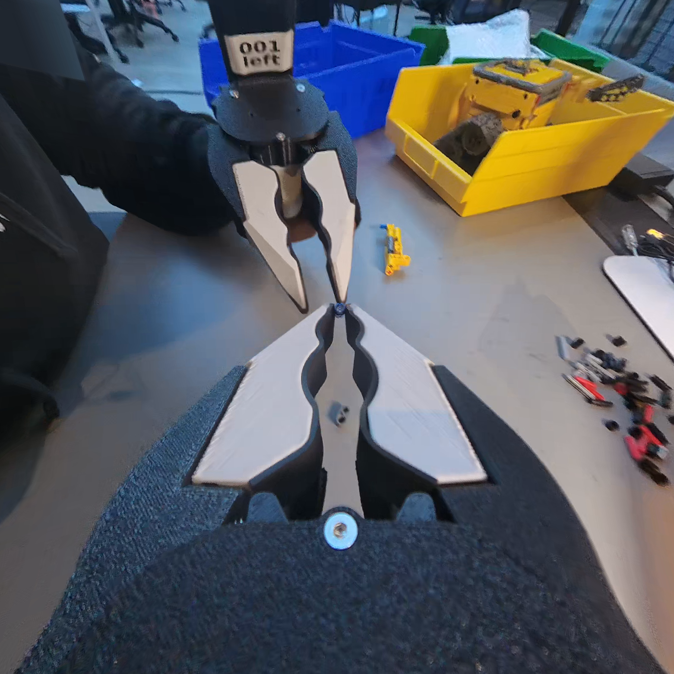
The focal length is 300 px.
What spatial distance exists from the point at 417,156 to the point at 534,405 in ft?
1.126

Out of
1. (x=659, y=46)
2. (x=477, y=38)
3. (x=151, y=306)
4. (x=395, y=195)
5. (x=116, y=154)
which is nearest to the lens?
(x=151, y=306)

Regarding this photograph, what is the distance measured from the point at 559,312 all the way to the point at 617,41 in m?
5.960

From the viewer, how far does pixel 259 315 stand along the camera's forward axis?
281 millimetres

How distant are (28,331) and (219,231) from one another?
19.6 centimetres

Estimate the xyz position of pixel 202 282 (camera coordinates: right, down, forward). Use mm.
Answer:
(-134, -55, 303)

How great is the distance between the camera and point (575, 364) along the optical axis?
0.847 ft

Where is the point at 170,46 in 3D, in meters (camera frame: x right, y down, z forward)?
(-1.733, -3.045, 3.165)

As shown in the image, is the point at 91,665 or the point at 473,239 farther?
the point at 473,239

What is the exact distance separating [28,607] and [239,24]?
328 millimetres

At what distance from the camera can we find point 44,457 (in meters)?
0.206

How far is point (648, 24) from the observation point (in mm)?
3399

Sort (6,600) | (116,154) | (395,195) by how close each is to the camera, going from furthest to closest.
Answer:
(395,195) > (116,154) > (6,600)

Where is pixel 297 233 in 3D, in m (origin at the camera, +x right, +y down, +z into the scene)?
(-0.033, -0.089, 0.256)

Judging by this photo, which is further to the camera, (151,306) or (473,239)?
(473,239)

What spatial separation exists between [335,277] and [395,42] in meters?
0.568

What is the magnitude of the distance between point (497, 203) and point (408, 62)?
294 millimetres

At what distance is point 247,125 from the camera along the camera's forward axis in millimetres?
191

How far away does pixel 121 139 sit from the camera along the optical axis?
302 millimetres

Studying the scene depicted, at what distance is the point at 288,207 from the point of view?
0.235 m

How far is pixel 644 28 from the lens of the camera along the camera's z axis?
3441 mm

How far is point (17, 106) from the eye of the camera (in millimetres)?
264

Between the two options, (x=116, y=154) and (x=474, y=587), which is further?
(x=116, y=154)
